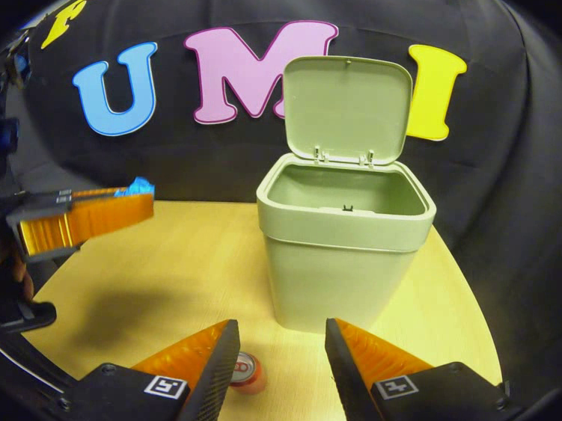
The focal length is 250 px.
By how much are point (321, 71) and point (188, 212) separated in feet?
2.041

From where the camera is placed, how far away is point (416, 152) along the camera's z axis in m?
0.554

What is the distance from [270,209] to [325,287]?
0.130 metres

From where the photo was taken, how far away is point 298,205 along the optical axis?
44.9 cm

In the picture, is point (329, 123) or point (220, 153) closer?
point (329, 123)

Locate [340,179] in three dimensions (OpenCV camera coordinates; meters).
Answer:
(0.103, -0.062, 0.404)

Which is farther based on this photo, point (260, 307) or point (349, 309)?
point (260, 307)

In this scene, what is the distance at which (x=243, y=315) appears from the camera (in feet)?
1.295

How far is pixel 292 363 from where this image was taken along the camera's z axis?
0.302m

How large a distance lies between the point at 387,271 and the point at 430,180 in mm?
510

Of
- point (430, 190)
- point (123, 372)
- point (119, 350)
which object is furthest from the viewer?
point (430, 190)

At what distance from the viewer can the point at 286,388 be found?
0.260 m

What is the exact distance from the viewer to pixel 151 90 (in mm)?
484

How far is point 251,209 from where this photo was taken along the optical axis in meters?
0.752

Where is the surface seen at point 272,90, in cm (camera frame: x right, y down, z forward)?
(-2.0, -31.0, 48.8)

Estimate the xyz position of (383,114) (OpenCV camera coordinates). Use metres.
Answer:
(0.153, -0.165, 0.314)

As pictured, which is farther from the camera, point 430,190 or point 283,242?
point 430,190

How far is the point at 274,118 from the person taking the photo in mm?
538

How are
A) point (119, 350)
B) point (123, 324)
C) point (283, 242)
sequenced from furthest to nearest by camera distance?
point (123, 324)
point (119, 350)
point (283, 242)

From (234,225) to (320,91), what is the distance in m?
0.472

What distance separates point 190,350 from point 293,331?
311 millimetres

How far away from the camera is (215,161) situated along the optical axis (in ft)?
2.144

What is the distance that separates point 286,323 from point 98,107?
31.15 inches
